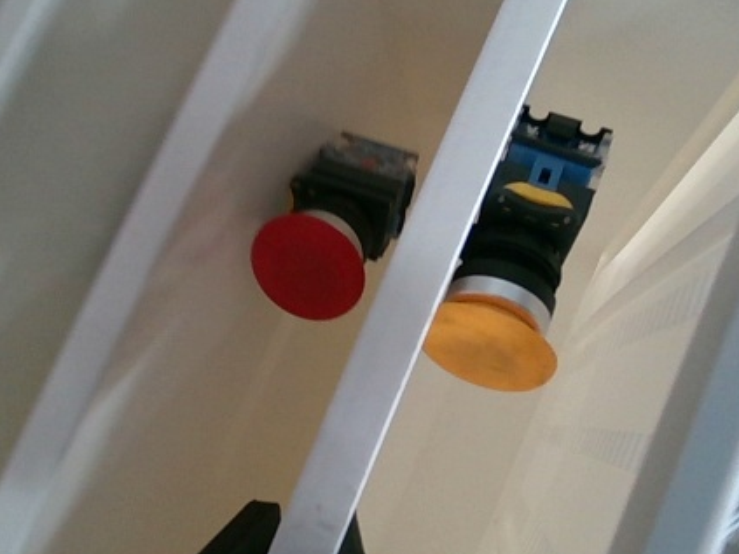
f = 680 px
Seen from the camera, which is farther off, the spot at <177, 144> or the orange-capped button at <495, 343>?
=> orange-capped button at <495, 343>
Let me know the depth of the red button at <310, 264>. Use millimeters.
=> 215
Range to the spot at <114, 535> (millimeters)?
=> 187
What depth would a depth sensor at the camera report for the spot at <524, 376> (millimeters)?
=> 201
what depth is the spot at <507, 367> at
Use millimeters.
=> 202
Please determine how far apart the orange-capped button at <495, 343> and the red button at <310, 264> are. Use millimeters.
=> 62
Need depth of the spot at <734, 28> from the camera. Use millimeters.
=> 201
